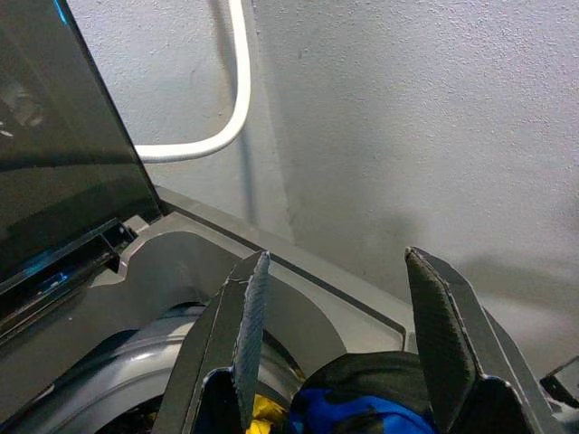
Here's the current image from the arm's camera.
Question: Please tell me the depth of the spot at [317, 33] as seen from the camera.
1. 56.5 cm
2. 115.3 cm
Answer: 1

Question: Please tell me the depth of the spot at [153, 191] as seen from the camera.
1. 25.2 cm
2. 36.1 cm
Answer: 2

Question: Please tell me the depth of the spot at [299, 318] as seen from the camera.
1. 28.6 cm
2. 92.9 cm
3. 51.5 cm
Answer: 1

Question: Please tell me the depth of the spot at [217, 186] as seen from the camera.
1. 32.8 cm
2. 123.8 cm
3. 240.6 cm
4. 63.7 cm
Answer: 4

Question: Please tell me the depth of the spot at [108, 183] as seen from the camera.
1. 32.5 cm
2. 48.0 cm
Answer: 1

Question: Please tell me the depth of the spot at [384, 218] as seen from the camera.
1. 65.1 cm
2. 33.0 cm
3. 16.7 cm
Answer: 1

